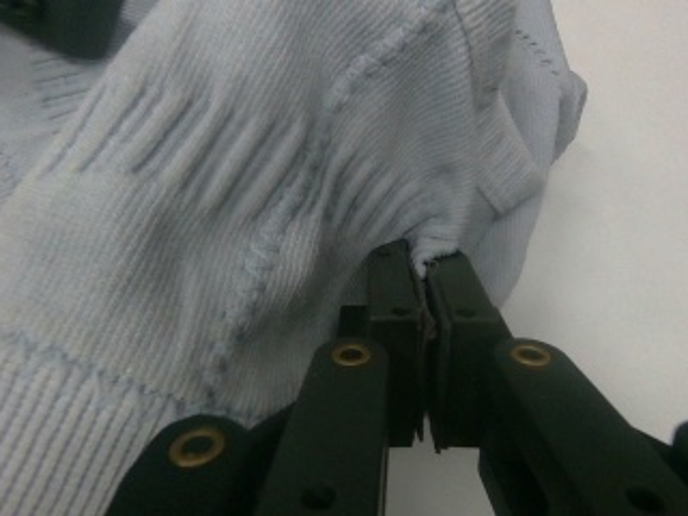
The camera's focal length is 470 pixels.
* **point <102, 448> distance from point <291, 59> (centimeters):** 7
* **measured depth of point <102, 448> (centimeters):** 8
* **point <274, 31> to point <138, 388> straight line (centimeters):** 7
